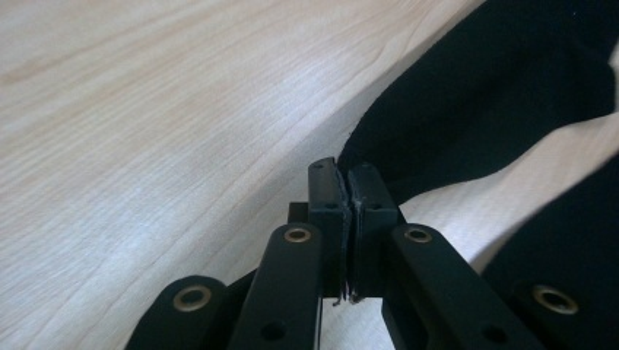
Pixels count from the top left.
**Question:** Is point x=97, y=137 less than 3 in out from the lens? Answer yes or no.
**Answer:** No

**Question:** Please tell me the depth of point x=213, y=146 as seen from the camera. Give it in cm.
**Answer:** 13.8 cm

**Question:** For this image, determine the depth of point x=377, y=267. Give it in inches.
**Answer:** 3.1 in

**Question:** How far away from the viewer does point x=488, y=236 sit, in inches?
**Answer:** 5.5 in

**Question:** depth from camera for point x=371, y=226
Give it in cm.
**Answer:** 7.7 cm

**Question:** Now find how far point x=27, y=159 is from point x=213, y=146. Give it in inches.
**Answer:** 2.9 in

